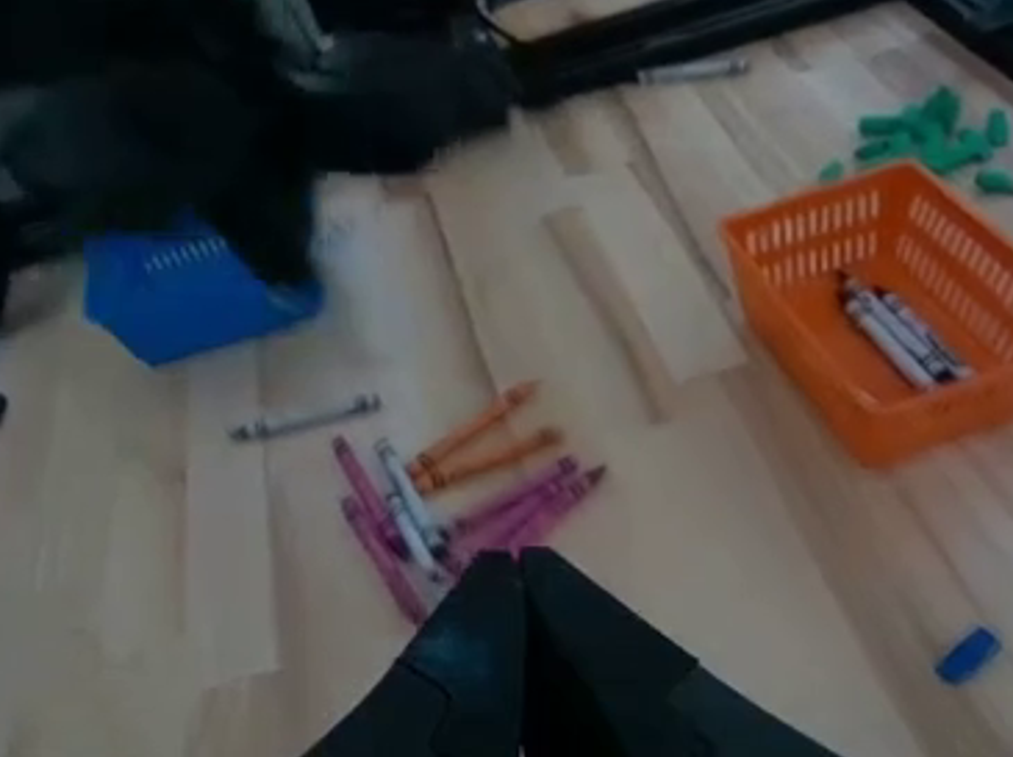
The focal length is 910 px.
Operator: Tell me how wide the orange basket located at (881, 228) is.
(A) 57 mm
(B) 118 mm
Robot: B
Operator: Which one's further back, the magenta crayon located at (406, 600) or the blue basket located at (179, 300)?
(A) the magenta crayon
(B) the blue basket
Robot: B
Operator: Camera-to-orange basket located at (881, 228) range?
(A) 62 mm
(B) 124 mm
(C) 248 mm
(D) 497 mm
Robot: D
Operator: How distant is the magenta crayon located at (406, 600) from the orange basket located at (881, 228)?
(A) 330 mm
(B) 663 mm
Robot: A
